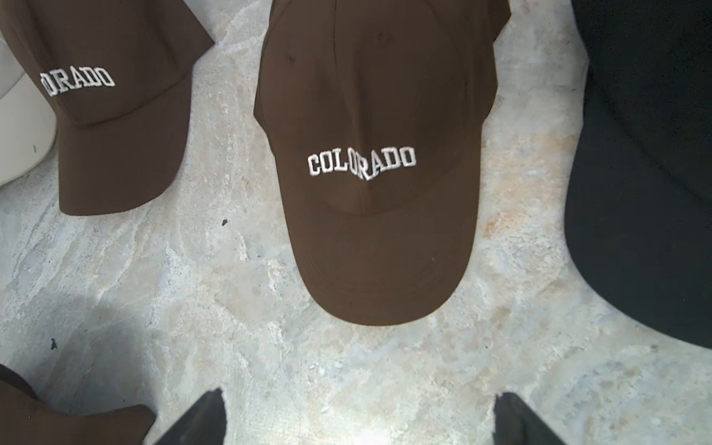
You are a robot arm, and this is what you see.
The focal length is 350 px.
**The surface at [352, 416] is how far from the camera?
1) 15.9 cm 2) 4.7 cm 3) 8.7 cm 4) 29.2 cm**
4

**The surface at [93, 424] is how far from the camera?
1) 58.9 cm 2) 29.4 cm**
2

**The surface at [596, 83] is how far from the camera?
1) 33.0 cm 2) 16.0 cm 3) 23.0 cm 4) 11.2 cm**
3

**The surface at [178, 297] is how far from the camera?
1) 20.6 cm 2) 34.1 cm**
2

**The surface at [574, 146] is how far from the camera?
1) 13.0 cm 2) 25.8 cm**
2

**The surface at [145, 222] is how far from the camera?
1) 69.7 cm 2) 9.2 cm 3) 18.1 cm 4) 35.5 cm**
4

